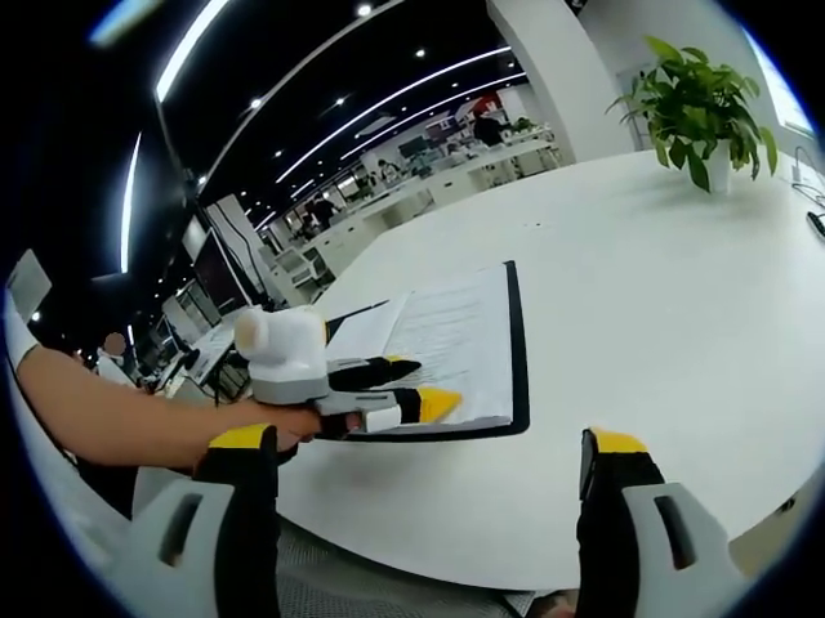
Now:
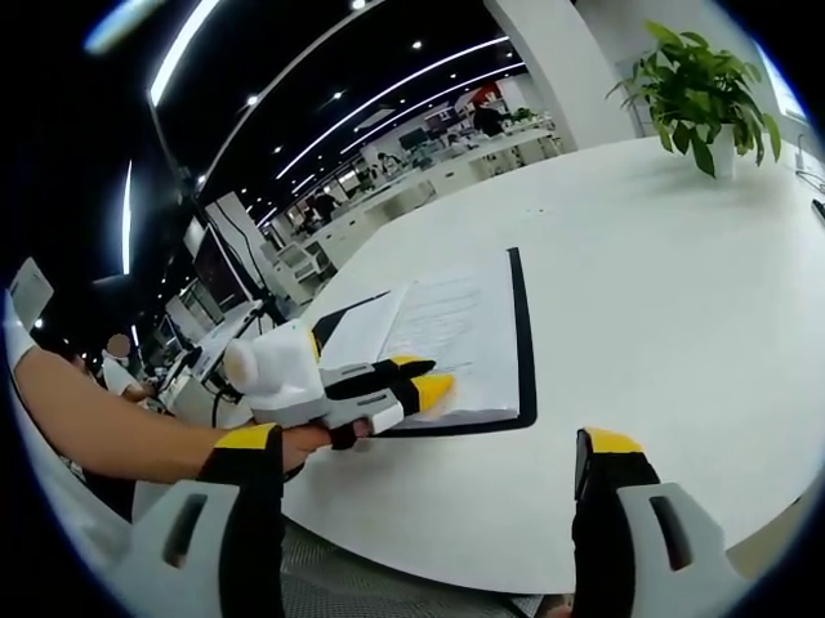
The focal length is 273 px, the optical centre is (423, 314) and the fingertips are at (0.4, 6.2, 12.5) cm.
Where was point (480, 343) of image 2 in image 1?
[477, 353]
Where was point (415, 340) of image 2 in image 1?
[414, 348]
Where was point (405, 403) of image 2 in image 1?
[404, 408]
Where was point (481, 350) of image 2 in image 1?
[478, 360]
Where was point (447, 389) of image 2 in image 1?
[445, 397]
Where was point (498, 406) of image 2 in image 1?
[492, 413]
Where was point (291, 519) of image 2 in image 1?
[288, 519]
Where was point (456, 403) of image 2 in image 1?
[453, 410]
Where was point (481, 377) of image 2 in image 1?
[477, 386]
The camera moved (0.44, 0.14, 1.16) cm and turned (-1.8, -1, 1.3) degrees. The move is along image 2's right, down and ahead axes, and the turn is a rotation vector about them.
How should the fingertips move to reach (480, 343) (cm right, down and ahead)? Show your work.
Match in image 1: (477, 353)
Lens distortion: small
Without the rotation = (477, 353) rotated by (1.8, 1, -1.3) degrees = (483, 343)
Parallax in x = 483 - 480 = 3 px, too small to triangulate
Depth: about 28.9 cm
Right of the camera: about 6.2 cm
Down from the camera: about 3.2 cm
From the fingertips = (right, down, depth) - fingertips = (6.2, 3.2, 28.9) - (0.4, 6.2, 12.5) = (5.8, -3.0, 16.4) cm
Between the fingers? no
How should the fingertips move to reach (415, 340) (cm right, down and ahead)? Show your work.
Match in image 1: (414, 348)
Lens distortion: small
Without the rotation = (414, 348) rotated by (1.8, 1, -1.3) degrees = (419, 339)
Parallax in x = 419 - 415 = 4 px, too small to triangulate
Depth: about 35.5 cm
Right of the camera = (x - centre x) * depth / focal length = (415 - 423) * 35.5 / 273 = -1.0 cm
Down from the camera = (y - centre y) * depth / focal length = (340 - 314) * 35.5 / 273 = 3.4 cm
From the fingertips = (right, down, depth) - fingertips = (-1.0, 3.4, 35.5) - (0.4, 6.2, 12.5) = (-1.4, -2.8, 23.0) cm
Between the fingers? no
